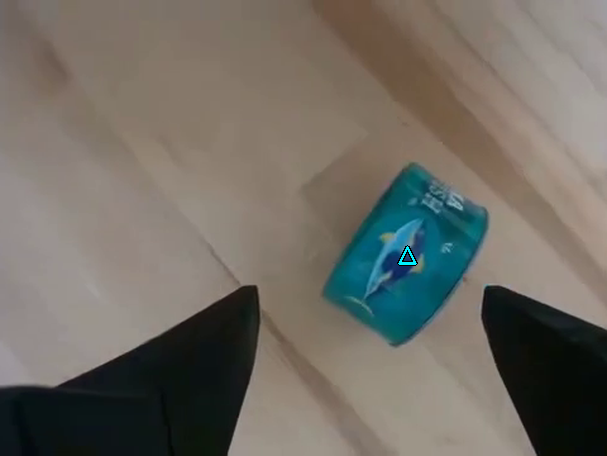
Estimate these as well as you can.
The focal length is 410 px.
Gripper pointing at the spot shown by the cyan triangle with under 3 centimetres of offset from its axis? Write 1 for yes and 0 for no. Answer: 1
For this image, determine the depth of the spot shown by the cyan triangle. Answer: 13.1 centimetres or so.
